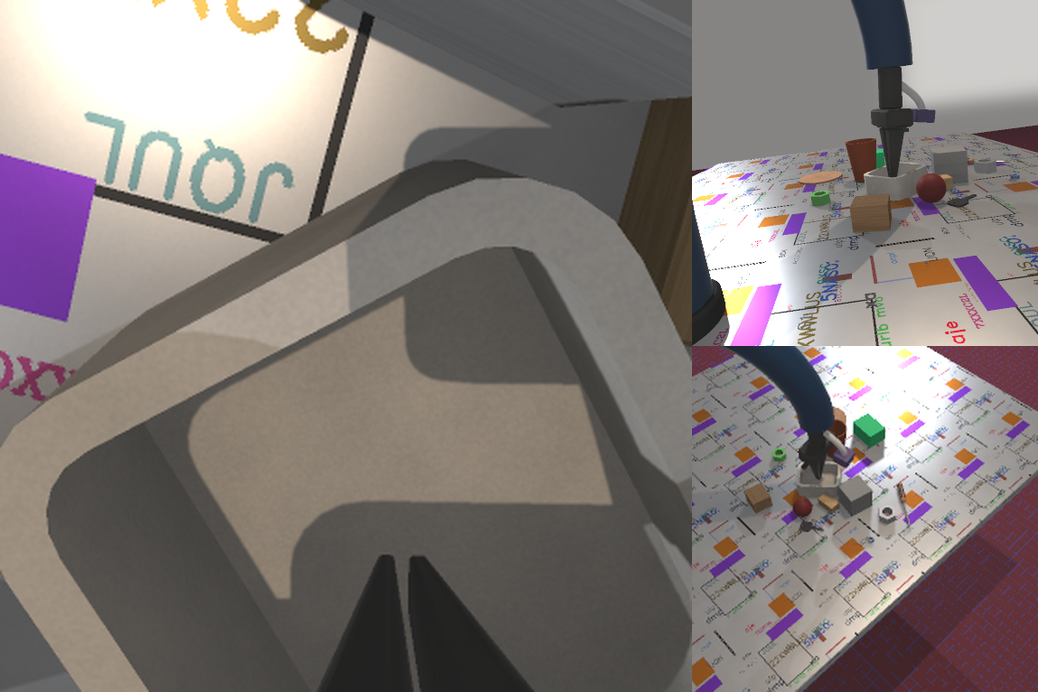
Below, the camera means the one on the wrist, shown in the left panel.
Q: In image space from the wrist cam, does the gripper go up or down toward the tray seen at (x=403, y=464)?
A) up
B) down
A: A
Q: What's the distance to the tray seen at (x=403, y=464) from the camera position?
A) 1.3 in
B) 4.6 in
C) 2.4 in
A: B
